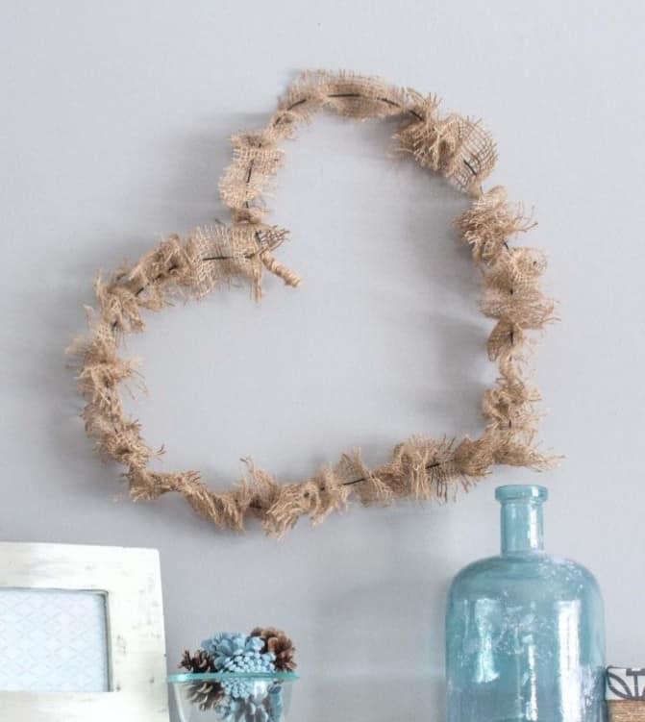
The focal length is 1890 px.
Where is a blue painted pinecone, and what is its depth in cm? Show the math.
Pixel: (239, 654)
Edges: (202, 644), (274, 662)
Apparent span = sqrt((274 - 202)^2 + (662 - 644)^2) = 74 px
Actual span ≈ 6.6 cm
Depth = focal length * actual span / apparent span = 1890 * 6.6 / 74 = 168.6 cm
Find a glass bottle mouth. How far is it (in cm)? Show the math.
Pixel: (521, 493)
Edges: (495, 493), (548, 493)
Apparent span = 548 - 495 = 53 px
Actual span ≈ 4.8 cm
Depth = focal length * actual span / apparent span = 1890 * 4.8 / 53 = 171.2 cm
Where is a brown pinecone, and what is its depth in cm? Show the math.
Pixel: (202, 687)
Edges: (186, 649), (210, 709)
Apparent span = sqrt((210 - 186)^2 + (709 - 649)^2) = 65 px
Actual span ≈ 5.7 cm
Depth = focal length * actual span / apparent span = 1890 * 5.7 / 65 = 165.7 cm
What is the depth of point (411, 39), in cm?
191.6
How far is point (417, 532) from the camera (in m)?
1.807
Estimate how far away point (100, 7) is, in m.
1.940
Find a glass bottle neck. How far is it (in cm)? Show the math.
Pixel: (522, 527)
Edges: (522, 499), (522, 554)
Apparent span = 554 - 499 = 55 px
Actual span ≈ 5.0 cm
Depth = focal length * actual span / apparent span = 1890 * 5.0 / 55 = 171.8 cm
